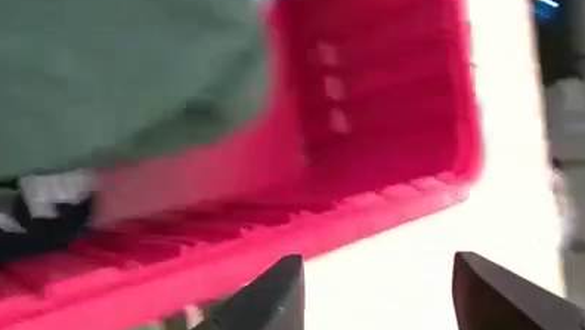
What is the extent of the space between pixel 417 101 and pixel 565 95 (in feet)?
8.315

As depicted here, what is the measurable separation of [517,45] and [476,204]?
1.129 feet

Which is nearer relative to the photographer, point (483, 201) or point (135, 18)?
point (135, 18)

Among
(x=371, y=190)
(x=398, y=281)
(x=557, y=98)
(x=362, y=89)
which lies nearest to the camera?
(x=371, y=190)

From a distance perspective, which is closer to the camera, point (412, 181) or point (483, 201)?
point (412, 181)

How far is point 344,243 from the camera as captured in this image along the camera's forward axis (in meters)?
0.275

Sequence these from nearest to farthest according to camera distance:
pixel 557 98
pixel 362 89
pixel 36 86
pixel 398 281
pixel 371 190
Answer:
pixel 36 86 < pixel 371 190 < pixel 362 89 < pixel 398 281 < pixel 557 98

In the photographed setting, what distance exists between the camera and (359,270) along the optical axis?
57.2 cm

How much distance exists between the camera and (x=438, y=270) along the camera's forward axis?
679 mm

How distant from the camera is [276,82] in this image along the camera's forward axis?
49.6 cm

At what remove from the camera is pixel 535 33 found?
7.781 feet

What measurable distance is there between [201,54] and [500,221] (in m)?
0.698

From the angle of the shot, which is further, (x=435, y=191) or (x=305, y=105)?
(x=305, y=105)

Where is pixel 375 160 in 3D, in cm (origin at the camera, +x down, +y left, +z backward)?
(-0.4, -7.6, -42.6)

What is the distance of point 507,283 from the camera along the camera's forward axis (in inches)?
3.15

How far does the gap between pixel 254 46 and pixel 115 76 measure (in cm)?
8.8

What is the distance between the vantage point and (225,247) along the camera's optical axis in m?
0.234

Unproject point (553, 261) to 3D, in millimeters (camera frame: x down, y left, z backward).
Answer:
(199, -544, -943)

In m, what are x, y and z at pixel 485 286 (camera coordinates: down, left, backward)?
(0.022, -0.035, -0.082)

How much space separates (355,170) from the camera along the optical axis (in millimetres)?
433

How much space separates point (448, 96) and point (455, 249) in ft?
1.314

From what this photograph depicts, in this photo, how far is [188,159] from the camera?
0.433 meters

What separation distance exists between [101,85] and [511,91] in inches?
31.50
